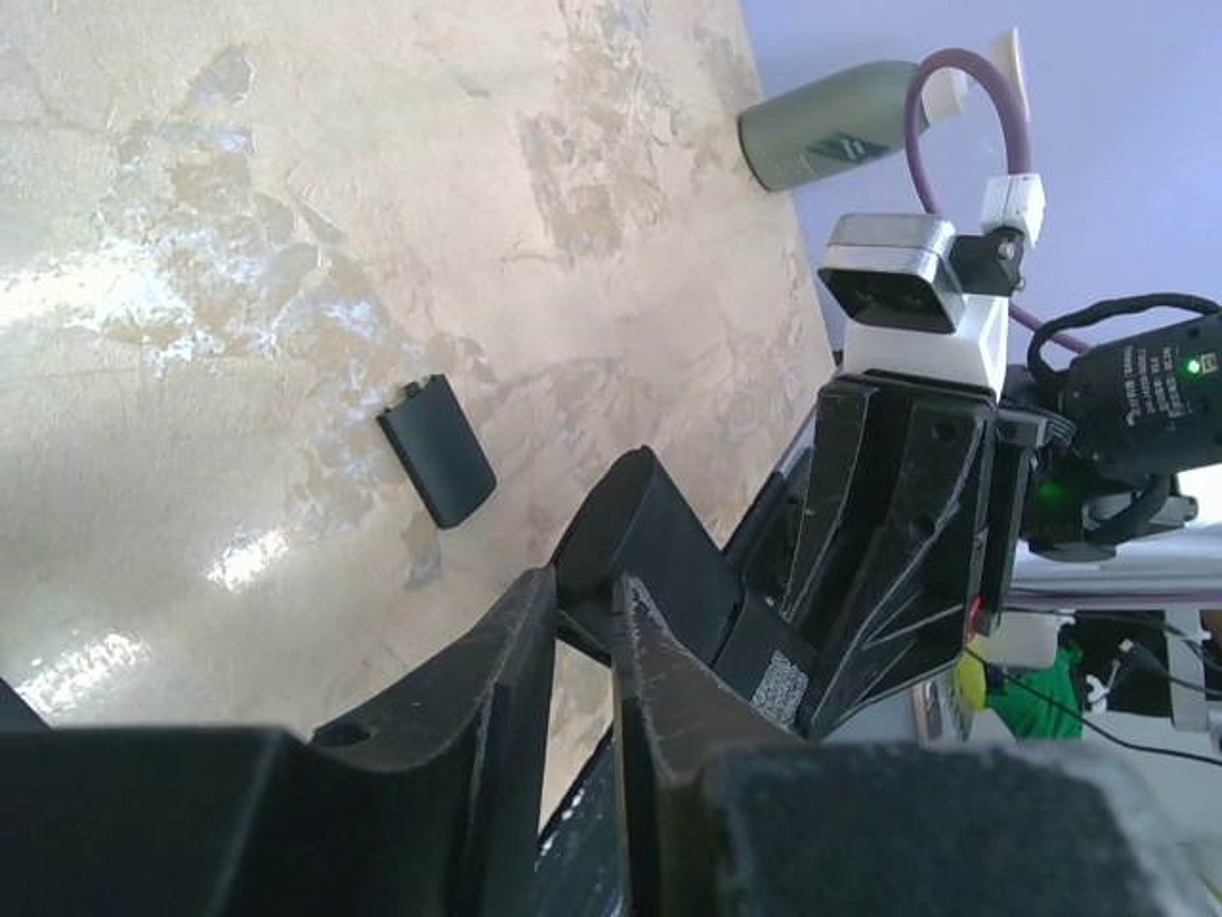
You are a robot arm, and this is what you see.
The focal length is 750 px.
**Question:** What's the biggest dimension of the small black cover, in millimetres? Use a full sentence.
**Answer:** In the real world, the longest dimension of the small black cover is about 58 mm.

